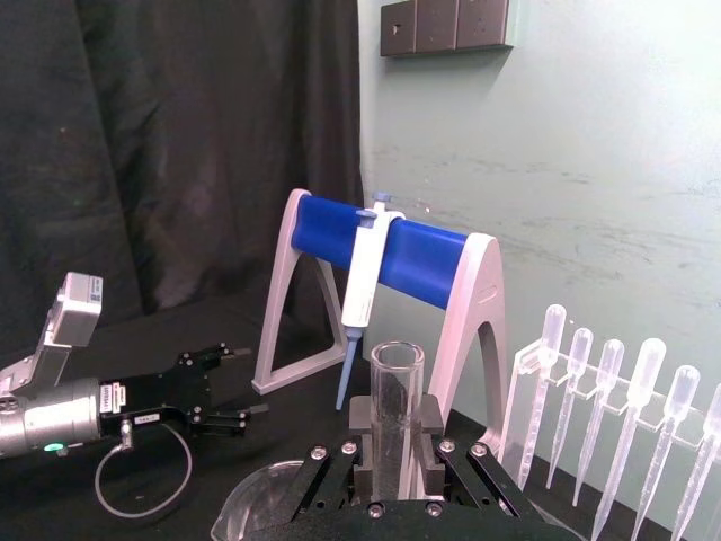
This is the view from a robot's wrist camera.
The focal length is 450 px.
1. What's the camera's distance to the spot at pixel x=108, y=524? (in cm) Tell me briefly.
Along the camera's viewing axis, the spot at pixel x=108, y=524 is 41.6 cm out.
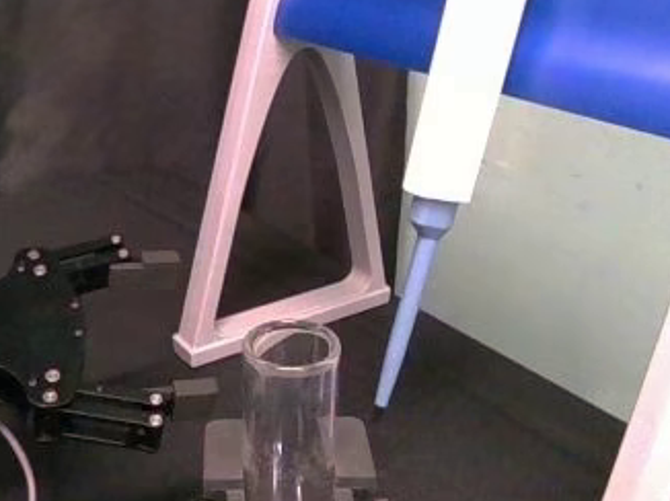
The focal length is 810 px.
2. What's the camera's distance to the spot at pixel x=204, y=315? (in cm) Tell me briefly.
Along the camera's viewing axis, the spot at pixel x=204, y=315 is 50.7 cm out.
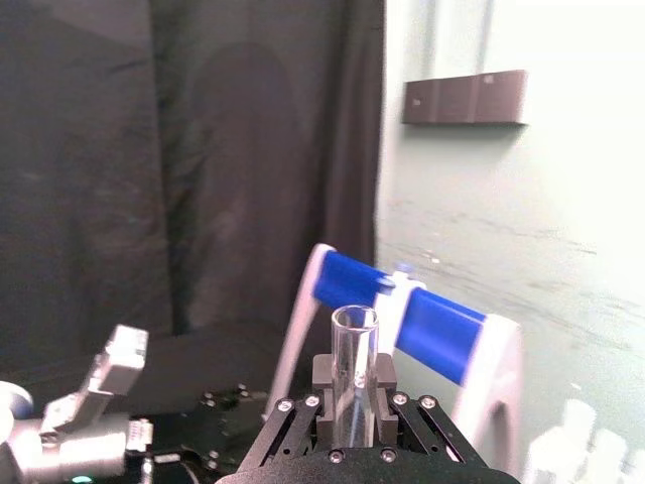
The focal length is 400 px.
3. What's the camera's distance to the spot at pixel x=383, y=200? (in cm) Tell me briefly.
Along the camera's viewing axis, the spot at pixel x=383, y=200 is 97.3 cm out.
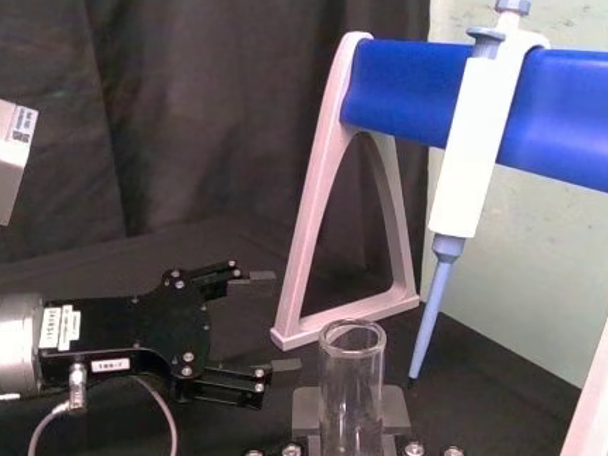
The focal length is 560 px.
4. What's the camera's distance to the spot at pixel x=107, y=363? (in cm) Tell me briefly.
Along the camera's viewing axis, the spot at pixel x=107, y=363 is 31.8 cm out.
